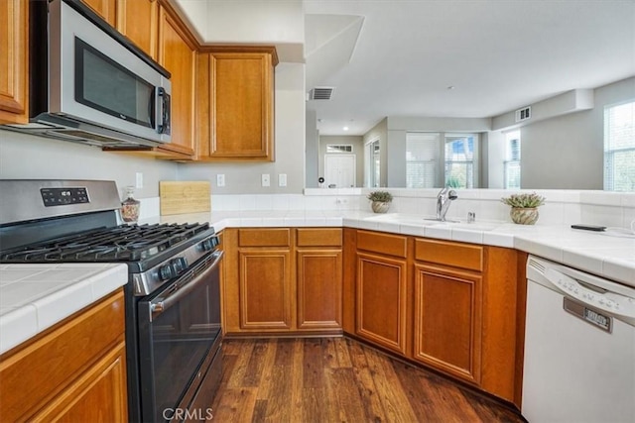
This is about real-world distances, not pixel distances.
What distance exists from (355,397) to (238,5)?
2576 millimetres

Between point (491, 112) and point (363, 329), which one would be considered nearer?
point (363, 329)

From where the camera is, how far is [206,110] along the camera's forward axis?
2.43 m

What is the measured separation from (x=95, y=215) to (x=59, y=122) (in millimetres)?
668

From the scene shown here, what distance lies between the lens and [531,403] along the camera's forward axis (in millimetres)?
1474

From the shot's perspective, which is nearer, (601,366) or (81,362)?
(81,362)

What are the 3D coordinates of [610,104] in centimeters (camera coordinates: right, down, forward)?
(443, -162, 505)

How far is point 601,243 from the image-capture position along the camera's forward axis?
1366 millimetres

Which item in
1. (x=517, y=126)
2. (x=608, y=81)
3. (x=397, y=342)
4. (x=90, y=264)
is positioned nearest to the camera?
(x=90, y=264)

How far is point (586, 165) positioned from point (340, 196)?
195 inches

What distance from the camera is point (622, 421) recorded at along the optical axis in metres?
1.03

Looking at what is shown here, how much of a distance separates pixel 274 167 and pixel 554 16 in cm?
274

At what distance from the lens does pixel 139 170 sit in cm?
216

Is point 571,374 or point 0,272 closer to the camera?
point 0,272

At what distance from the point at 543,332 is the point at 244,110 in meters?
2.21

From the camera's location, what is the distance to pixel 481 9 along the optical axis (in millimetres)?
2668

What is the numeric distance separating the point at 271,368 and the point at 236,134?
5.31 ft

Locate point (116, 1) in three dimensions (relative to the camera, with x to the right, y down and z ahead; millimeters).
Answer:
(-840, -880, 1396)

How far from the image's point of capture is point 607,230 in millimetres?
1640

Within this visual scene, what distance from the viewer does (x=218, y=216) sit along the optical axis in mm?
2377

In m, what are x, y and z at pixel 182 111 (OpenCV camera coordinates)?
(-0.88, -0.65, 2.16)

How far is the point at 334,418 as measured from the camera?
5.19 feet

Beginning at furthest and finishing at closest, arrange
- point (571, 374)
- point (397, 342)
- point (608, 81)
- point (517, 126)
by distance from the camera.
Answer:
point (517, 126) > point (608, 81) > point (397, 342) > point (571, 374)
